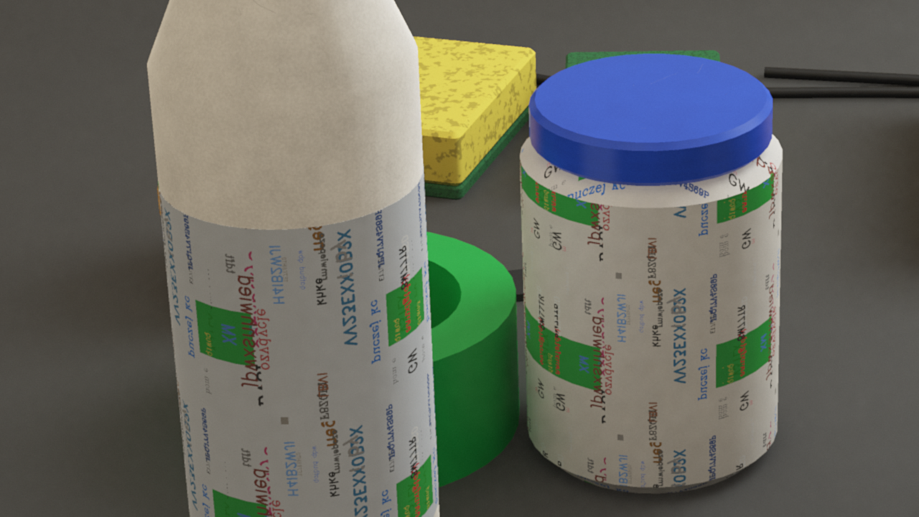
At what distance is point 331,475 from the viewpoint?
0.76 meters

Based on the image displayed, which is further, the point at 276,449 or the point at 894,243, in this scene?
the point at 894,243

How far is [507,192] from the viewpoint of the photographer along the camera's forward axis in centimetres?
109.7

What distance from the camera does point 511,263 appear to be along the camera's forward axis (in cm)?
103.6

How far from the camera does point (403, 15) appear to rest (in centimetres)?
129.0

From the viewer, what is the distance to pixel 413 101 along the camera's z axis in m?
0.73

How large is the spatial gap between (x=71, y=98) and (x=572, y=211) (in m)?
0.43

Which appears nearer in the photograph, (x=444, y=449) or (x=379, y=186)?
(x=379, y=186)

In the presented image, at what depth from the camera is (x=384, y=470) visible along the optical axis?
76.2 centimetres

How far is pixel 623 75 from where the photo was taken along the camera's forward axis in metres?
0.87

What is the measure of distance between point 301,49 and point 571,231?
162mm

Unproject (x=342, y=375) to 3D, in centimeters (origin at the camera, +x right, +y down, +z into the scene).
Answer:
(-3.3, 3.3, 74.2)

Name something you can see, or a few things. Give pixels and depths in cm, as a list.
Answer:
- jar (651, 271): 83.3 cm

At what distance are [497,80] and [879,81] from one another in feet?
0.60

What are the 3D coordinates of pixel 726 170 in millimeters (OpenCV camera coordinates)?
(84, -28, 828)

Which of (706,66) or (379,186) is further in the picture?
(706,66)

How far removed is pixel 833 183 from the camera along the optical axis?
1.09 metres

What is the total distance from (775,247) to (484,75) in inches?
11.89
